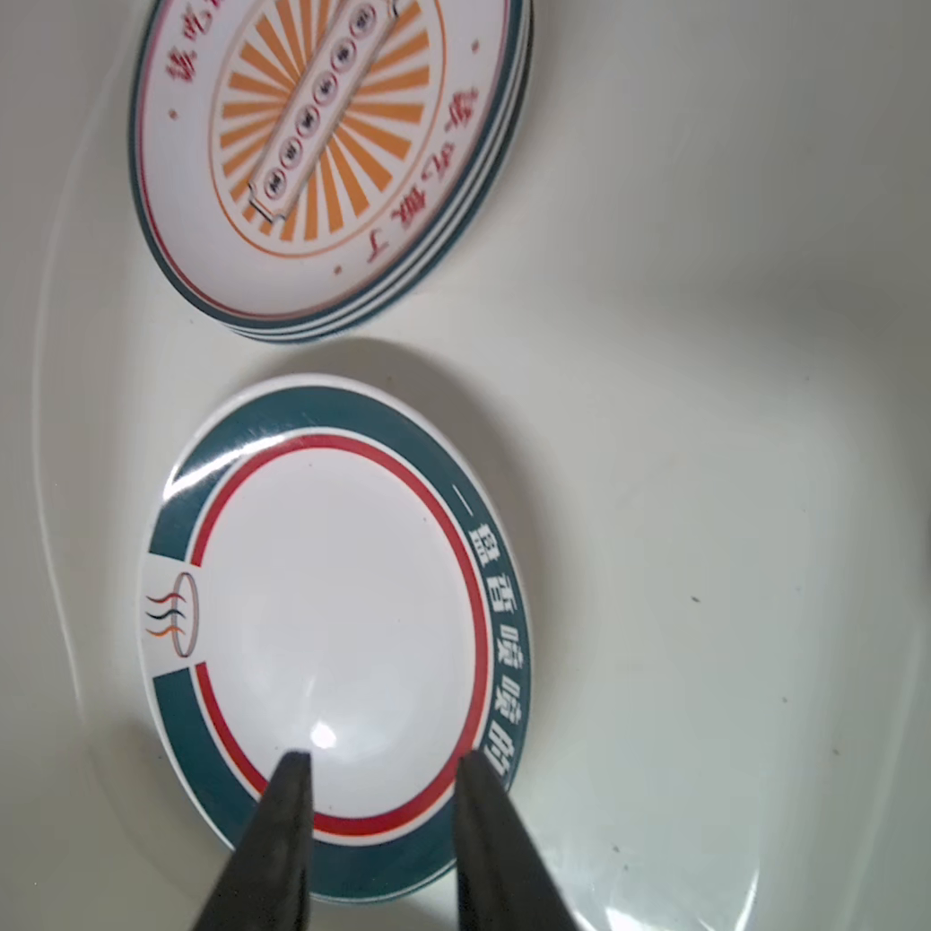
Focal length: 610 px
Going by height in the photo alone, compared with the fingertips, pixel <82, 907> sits lower.
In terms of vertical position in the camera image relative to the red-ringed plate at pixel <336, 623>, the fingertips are further down.
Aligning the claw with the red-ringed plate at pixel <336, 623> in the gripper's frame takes 1.5 cm left and 7.9 cm down.
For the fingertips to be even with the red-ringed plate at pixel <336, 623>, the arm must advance 11.7 cm.
